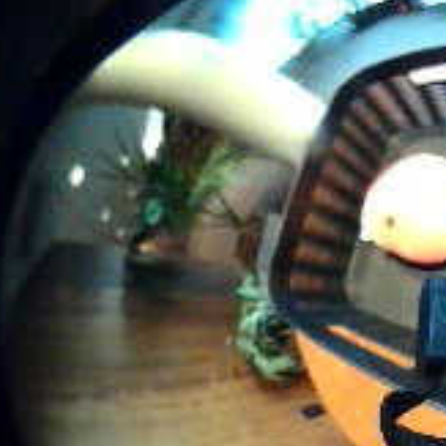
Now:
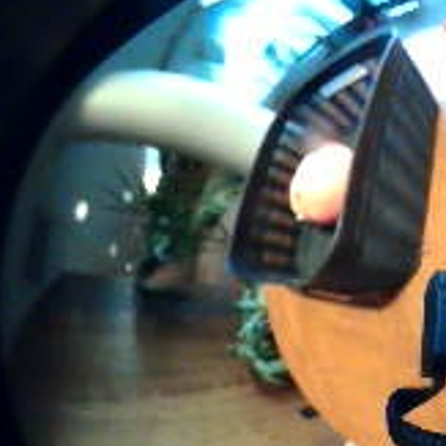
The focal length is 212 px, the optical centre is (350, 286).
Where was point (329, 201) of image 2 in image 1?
[433, 244]
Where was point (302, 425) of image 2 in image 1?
[305, 427]
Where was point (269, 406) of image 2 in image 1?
[269, 405]
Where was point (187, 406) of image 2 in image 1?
[183, 403]
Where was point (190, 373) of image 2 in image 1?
[183, 363]
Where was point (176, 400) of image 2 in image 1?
[171, 396]
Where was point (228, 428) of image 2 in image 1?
[228, 429]
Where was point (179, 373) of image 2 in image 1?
[172, 363]
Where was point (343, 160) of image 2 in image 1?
out of view
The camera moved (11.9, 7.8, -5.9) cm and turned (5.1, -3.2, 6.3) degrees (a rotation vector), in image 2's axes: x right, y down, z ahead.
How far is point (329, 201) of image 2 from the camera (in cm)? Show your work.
Same point in image 1: (433, 244)
Lens distortion: too large to triangulate
Depth ≈ 26.5 cm
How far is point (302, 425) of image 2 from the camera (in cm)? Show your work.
Same point in image 1: (305, 427)
Lens distortion: too large to triangulate
Depth ≈ 77.7 cm
